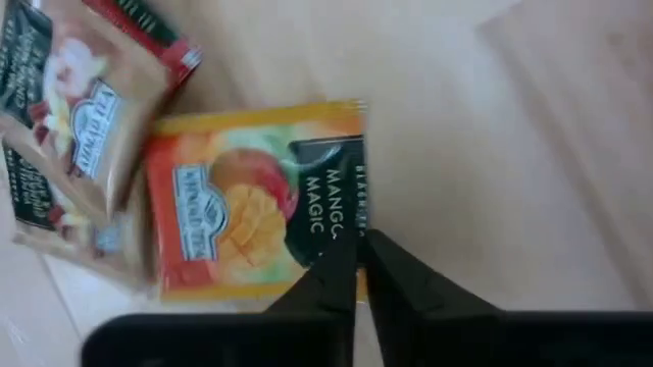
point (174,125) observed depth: 4.1 inches
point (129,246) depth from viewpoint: 4.4 inches
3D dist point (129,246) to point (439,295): 4.0 inches
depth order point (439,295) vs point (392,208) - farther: point (392,208)
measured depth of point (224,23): 4.0 inches
